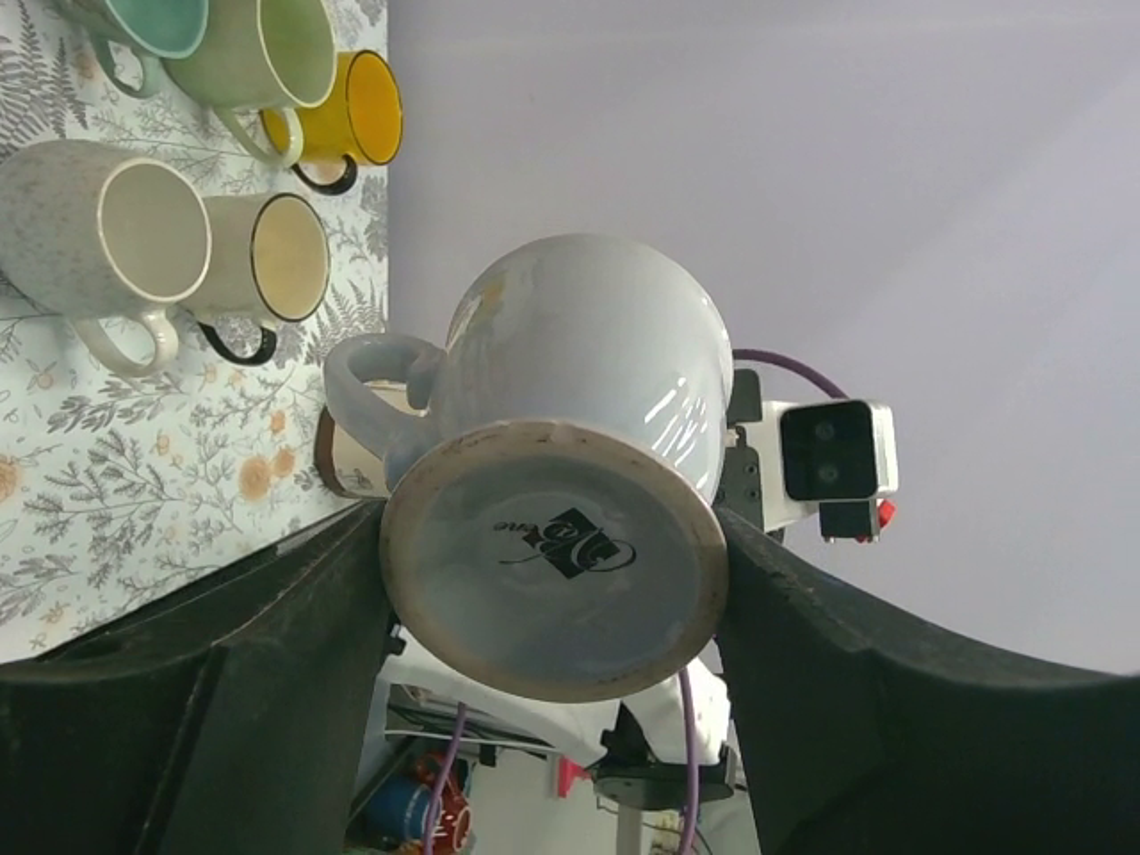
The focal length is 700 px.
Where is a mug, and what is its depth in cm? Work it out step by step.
Location: (132, 218)
Edge pixels: (66, 316), (128, 152)
Apparent span = √((128 - 66)² + (316 - 152)²) = 175 px
Real span ≈ 9.8 cm
Distance = focal length × real span / apparent span = 700 × 9.8 / 175 = 39.2 cm
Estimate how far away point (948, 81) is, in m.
0.630
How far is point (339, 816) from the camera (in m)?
0.106
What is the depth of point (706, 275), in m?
0.730
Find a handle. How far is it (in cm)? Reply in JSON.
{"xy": [394, 435], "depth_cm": 16.5}
